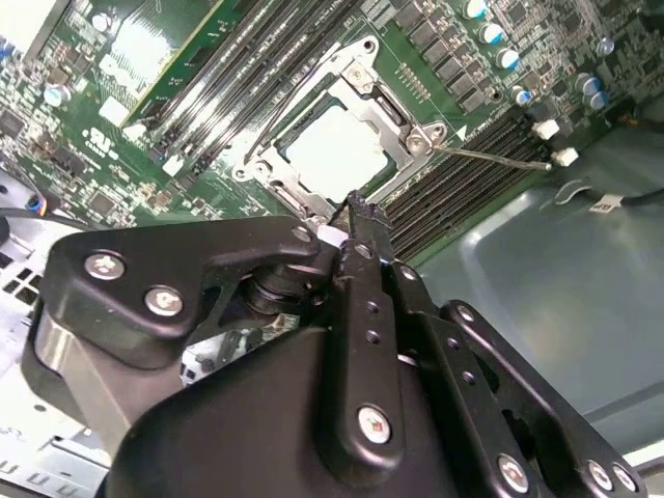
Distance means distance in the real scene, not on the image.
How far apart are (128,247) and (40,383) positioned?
0.030 m

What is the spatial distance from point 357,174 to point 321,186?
2.1cm

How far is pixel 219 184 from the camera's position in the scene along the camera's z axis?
0.233 metres

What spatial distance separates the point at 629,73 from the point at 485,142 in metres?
0.074

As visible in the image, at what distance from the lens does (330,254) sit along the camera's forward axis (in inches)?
4.81

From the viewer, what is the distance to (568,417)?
0.298 ft

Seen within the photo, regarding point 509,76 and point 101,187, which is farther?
point 101,187

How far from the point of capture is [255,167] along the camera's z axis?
221 mm

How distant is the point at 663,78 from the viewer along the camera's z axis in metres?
0.201

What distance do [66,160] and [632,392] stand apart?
27.9 centimetres

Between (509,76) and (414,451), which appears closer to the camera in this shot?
(414,451)

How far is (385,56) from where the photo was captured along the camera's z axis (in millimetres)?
196

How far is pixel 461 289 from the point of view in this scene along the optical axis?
0.741 feet

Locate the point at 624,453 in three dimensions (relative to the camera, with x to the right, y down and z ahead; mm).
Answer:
(87, 61, 121)

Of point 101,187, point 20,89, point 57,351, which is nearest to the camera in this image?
point 57,351

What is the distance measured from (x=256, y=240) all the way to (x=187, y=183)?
15.1 cm

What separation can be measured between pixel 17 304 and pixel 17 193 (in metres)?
0.069

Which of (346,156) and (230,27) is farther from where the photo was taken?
(346,156)

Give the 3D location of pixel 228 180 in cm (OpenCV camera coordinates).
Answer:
(-5.7, -3.8, 23.1)

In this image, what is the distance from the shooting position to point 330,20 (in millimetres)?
187

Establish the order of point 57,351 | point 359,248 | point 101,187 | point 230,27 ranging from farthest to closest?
1. point 101,187
2. point 230,27
3. point 359,248
4. point 57,351

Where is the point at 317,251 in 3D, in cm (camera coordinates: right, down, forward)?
(-0.3, 0.1, 11.4)

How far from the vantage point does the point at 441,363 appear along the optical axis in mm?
85
